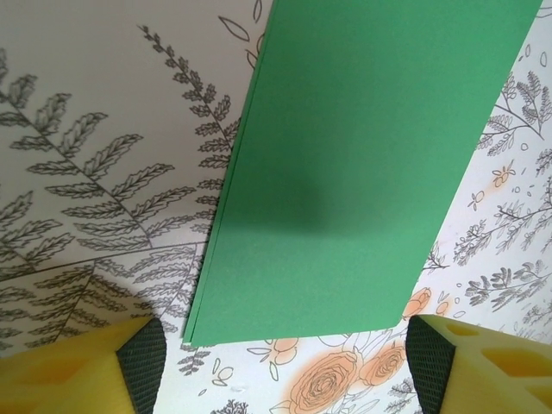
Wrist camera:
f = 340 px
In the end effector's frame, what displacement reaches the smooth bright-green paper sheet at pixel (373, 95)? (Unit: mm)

right 26 / up 59 / forward 33

